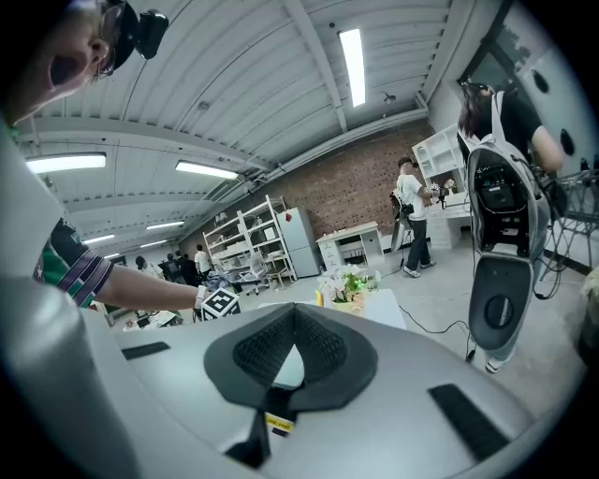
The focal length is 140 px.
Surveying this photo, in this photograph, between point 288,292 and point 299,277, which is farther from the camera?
point 299,277

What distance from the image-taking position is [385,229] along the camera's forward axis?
2.801m

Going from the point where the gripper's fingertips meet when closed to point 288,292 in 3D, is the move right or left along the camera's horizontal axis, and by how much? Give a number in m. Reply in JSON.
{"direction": "left", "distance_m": 0.163}

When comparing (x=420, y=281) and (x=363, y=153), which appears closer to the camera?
(x=420, y=281)

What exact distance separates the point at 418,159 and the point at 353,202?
63.86 inches

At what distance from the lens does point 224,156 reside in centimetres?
217.3

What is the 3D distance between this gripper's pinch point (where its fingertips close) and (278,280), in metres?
3.529

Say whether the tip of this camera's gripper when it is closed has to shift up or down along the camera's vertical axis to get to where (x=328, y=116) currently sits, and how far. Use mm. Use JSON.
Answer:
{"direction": "up", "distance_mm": 2283}

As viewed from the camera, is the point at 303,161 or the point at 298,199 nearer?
the point at 303,161

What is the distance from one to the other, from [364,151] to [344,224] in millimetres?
1692

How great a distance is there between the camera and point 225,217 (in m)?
3.970

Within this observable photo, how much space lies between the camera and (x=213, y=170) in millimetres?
2135

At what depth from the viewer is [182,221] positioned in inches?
160.98

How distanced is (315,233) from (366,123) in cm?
286.9

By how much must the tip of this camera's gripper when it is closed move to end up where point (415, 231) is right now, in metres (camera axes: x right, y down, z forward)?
(1.600, -0.105, 1.490)

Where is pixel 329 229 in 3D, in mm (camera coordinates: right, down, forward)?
(764, -135, 3286)

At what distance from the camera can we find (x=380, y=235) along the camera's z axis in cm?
285.9

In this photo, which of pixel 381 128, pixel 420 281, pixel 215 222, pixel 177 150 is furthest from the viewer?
pixel 215 222

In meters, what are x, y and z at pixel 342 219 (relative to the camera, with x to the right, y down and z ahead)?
(1.014, -0.365, 3.128)

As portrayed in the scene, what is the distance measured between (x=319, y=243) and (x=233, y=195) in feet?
9.568

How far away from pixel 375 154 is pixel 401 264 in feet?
7.498

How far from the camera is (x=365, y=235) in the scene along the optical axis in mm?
2720

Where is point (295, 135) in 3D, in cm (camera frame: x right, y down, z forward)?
(-4.5, -204.6, 253.6)

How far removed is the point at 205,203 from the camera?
160.65 inches

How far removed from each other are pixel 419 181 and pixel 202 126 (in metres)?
4.013

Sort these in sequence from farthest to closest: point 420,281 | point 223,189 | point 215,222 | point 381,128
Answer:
1. point 215,222
2. point 223,189
3. point 381,128
4. point 420,281

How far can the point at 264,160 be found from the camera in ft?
10.383
